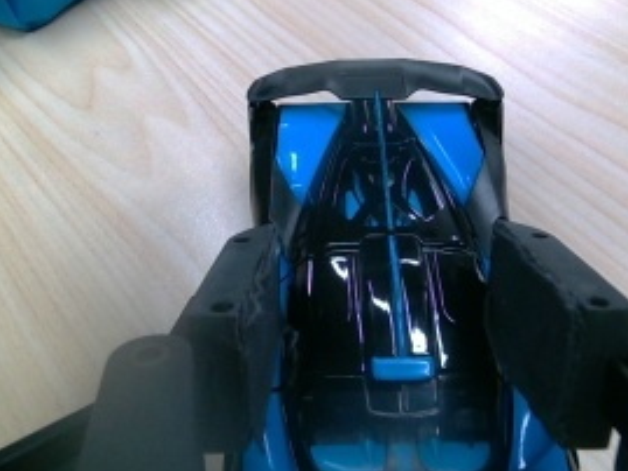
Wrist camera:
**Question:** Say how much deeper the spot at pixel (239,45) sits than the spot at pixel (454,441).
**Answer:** approx. 12 cm

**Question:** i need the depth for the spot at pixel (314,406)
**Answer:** approx. 9 cm

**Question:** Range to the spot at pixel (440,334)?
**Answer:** approx. 9 cm

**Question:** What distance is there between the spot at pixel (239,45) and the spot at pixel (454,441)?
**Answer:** approx. 17 cm

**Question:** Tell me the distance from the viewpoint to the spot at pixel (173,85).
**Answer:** approx. 19 cm

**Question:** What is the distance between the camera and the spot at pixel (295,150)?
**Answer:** approx. 12 cm

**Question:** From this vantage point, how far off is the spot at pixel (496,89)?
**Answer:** approx. 12 cm

